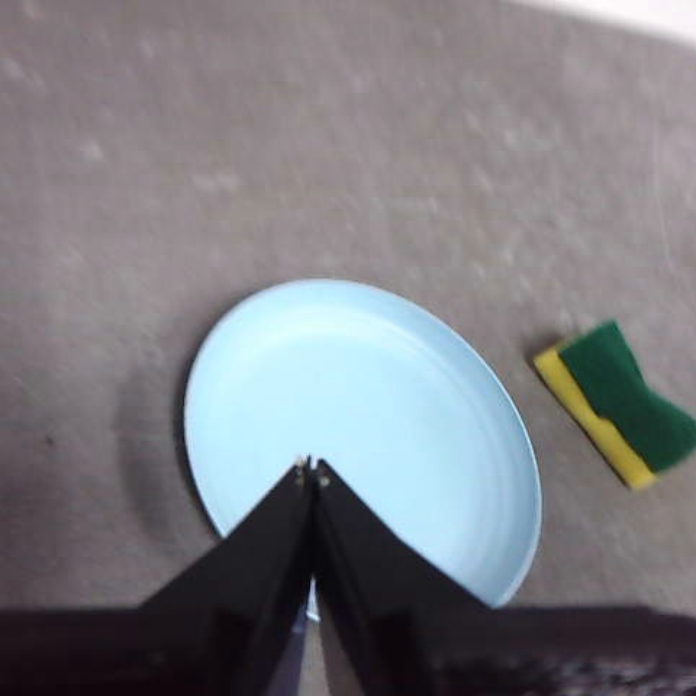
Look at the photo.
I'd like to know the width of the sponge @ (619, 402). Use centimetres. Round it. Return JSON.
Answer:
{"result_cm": 5}
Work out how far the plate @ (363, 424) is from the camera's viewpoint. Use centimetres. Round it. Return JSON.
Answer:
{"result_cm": 37}
